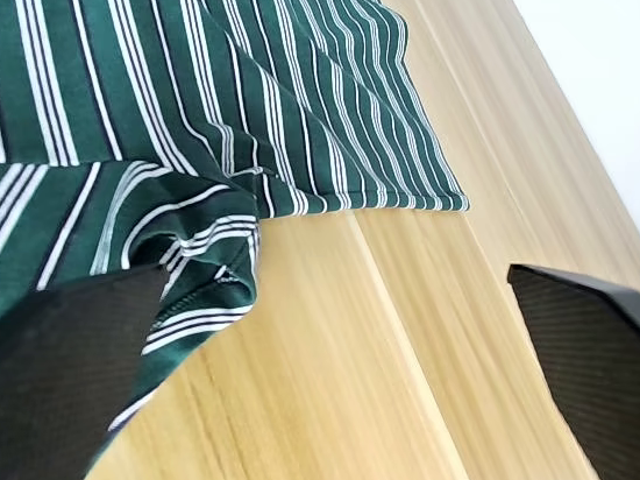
1. Which has more distance from the camera: point x=492, y=357 or point x=435, y=457?
A. point x=435, y=457 B. point x=492, y=357
B.
2. closer one? point x=289, y=90 / point x=22, y=91
A. point x=289, y=90 B. point x=22, y=91
B.
3. For this image, determine the depth of point x=391, y=192.
A. 17 inches B. 8 inches C. 11 inches D. 25 inches
C.
4. Let me know the depth of point x=5, y=44.
A. 8 inches B. 4 inches C. 6 inches
C.
